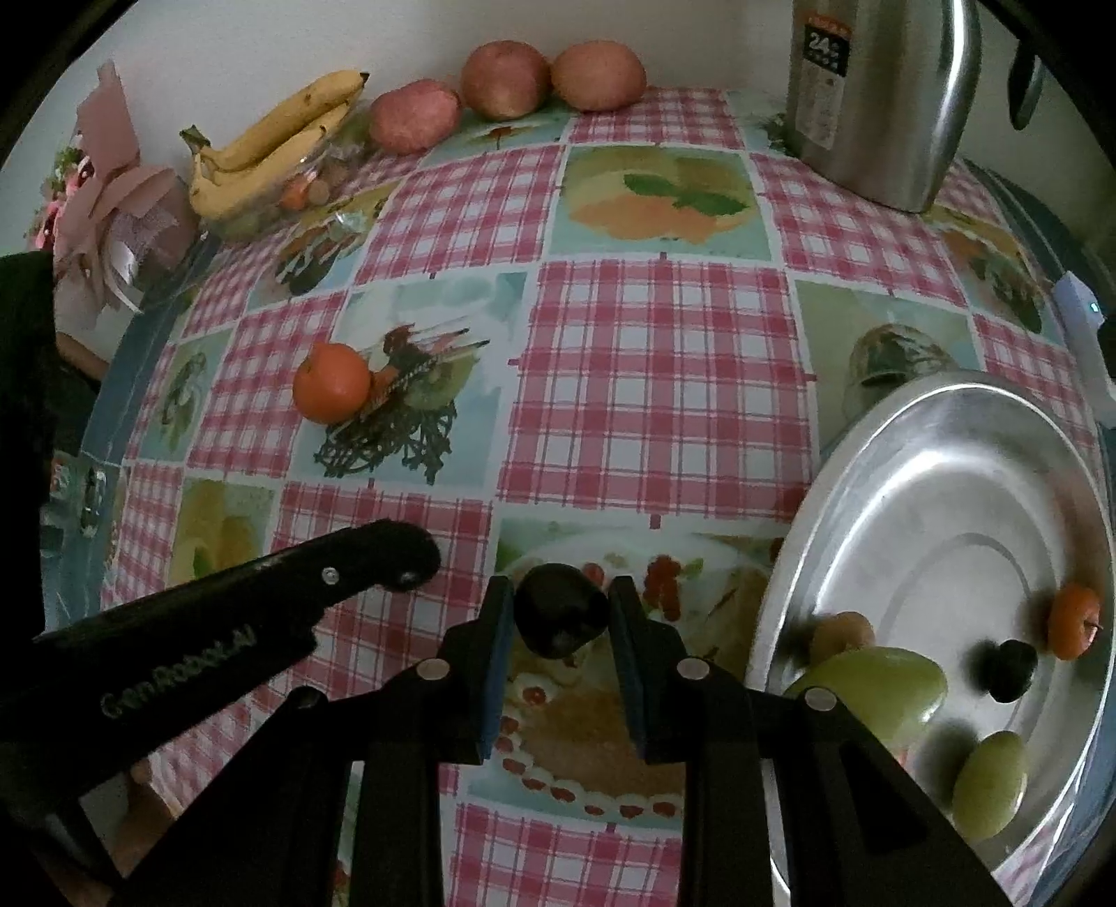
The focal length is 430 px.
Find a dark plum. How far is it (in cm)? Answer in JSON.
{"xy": [560, 611], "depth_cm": 11.4}
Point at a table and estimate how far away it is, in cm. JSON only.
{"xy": [656, 391], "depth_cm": 16.4}
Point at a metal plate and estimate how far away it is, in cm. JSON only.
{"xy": [907, 489], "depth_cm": 12.7}
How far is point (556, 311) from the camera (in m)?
0.185
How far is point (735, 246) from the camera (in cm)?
17.7
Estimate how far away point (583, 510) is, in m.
0.157
